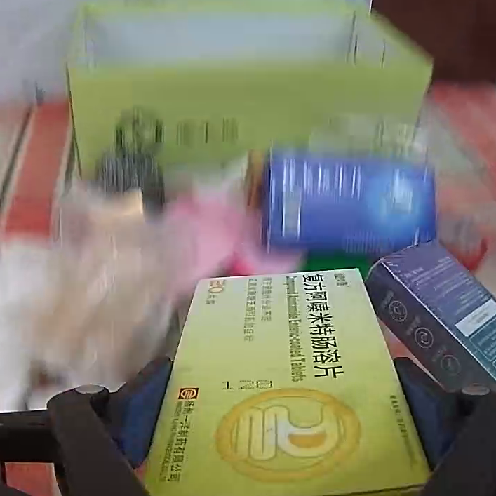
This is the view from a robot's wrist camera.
If you resized a life-size image of the green box near x=189, y=80 to match the actual dimensions of the blue carton near x=372, y=206, would you be enlarging it?
A: no B: yes
A: no
After turning this image 90 degrees to the right, is the blue carton near x=372, y=206 in the bottom or top half?
A: bottom B: top
A: bottom
